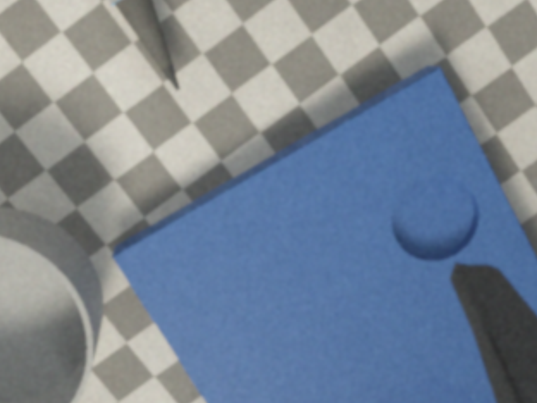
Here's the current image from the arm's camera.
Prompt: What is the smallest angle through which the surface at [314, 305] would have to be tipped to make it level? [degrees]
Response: Around 0°.

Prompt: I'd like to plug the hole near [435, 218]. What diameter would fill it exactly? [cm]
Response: Around 3.3 centimeters.

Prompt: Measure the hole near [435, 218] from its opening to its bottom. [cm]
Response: Around 0.5 centimeters.

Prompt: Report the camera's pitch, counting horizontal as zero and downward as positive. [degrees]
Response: Around 74°.

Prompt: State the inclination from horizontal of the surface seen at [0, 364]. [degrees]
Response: Around 0°.

